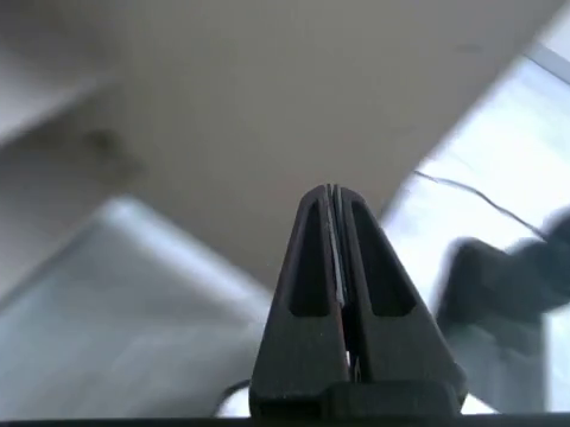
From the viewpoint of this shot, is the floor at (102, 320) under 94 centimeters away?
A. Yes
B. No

A. Yes

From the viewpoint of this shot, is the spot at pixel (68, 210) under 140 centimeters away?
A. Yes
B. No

A. Yes

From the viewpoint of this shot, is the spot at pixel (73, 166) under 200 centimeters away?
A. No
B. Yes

B. Yes

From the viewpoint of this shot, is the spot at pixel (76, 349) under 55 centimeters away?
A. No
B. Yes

A. No

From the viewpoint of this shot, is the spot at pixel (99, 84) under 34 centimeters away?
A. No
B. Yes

A. No

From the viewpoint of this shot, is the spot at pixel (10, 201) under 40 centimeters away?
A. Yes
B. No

B. No

